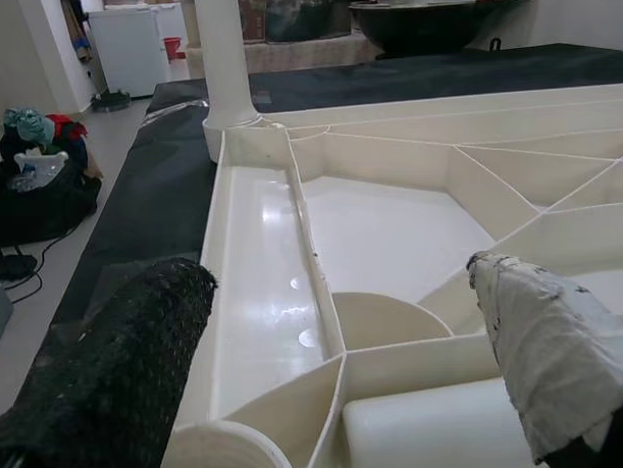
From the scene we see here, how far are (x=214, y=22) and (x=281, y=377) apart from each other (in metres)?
0.296

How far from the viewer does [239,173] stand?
340 mm

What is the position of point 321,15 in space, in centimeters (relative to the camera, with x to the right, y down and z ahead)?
(3.1, -62.8, 118.2)

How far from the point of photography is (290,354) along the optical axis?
17.4 cm

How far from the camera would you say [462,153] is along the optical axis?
0.279m

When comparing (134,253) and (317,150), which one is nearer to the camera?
(134,253)

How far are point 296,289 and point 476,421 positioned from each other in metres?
0.109

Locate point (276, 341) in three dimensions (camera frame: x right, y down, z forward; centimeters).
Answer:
(-1.5, 4.7, 18.1)

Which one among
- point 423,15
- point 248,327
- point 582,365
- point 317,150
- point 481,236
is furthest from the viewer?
point 423,15

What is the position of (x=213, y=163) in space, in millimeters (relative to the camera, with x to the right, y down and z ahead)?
(-86, -62, 367)

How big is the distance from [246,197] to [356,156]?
9.0 centimetres

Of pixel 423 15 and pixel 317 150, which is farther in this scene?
pixel 423 15

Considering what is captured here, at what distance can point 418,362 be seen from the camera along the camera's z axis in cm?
13.7

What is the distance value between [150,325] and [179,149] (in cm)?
36.1

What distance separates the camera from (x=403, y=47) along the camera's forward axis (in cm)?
95.1

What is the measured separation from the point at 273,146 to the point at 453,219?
6.35 inches

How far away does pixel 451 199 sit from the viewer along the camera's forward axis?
0.936 feet

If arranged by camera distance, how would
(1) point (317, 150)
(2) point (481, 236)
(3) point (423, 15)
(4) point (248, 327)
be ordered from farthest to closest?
(3) point (423, 15) > (1) point (317, 150) > (2) point (481, 236) > (4) point (248, 327)

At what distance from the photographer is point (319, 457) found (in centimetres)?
11.5

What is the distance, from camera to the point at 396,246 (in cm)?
23.9

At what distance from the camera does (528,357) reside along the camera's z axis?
0.239 ft

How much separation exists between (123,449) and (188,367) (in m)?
0.024

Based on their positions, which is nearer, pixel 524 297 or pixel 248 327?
pixel 524 297
